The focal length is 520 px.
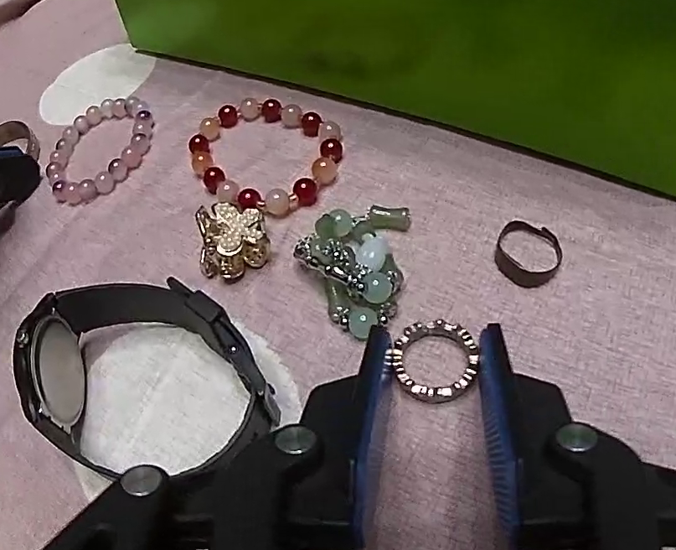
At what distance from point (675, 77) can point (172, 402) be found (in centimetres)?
16.5

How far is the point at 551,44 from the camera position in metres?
0.126

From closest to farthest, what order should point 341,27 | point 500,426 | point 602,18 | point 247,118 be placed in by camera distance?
point 500,426 < point 602,18 < point 341,27 < point 247,118

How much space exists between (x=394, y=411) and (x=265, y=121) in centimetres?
12.3

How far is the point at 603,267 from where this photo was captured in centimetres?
13.7

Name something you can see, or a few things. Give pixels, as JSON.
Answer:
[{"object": "beaded metal ring", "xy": [434, 362]}]

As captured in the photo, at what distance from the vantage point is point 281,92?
0.203m

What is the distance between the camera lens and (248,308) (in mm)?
149

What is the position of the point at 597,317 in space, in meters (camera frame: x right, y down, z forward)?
(0.070, 0.013, 0.129)

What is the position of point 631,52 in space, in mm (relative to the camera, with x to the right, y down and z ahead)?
(78, -60, 114)

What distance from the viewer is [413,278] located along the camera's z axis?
0.479ft

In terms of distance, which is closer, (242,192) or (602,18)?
(602,18)

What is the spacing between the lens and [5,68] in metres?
0.275

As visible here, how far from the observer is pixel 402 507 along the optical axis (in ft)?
0.368

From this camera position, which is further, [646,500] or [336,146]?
[336,146]

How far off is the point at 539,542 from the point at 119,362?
0.407ft

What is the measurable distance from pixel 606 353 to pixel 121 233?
161 mm

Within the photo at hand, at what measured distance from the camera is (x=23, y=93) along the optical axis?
0.249 metres
